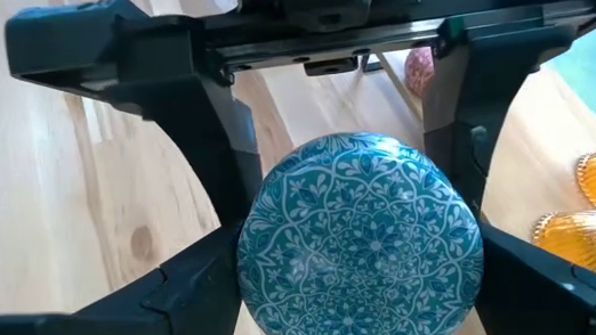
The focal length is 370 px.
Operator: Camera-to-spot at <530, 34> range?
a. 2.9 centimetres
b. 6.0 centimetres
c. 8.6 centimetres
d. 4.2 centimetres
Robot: c.
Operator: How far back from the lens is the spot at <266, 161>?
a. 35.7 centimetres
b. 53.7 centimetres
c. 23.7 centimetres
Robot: a.
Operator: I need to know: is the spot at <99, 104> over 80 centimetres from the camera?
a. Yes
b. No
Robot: b.
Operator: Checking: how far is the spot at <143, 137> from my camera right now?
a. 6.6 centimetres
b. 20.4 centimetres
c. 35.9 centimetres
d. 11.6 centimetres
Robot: c.
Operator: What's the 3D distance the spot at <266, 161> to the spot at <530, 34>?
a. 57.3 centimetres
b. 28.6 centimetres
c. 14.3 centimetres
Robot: b.
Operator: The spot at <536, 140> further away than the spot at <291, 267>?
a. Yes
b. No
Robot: a.
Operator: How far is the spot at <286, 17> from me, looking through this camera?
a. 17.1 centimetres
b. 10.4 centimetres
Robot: b.
